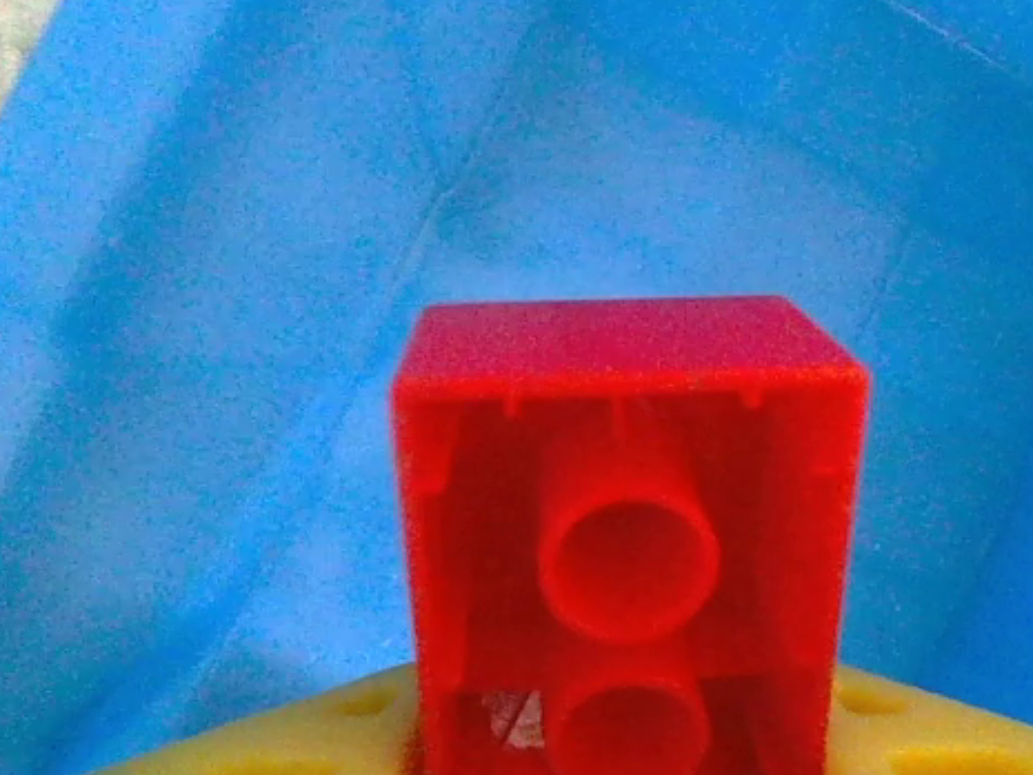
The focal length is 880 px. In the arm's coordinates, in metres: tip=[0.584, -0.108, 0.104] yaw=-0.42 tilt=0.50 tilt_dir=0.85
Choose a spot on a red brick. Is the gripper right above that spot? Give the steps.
Red brick: pixel (627, 582)
Spot straight below the gripper: (611, 709)
Error right in the picture ≈ -0.003 m
Error up in the picture ≈ 0.018 m
Picture right, in the arm's axes = (cos(yaw), sin(yaw)) = (cos(-0.42), sin(-0.42)) = (0.913, -0.408)
Picture up, in the arm's axes = (-sin(yaw), cos(yaw)) = (0.408, 0.913)
Move = error right × picture right + error up × picture up = -0.003 × (0.913, -0.408) + 0.018 × (0.408, 0.913) = (0.005, 0.018) m
Target = tip + move = (0.584, -0.108) + (0.005, 0.018) = (0.589, -0.090) m
Distance to move = √(0.005² + 0.018²) = 0.019 m
Lined up (within 0.02 m)? 0.019 < 0.02, so yes
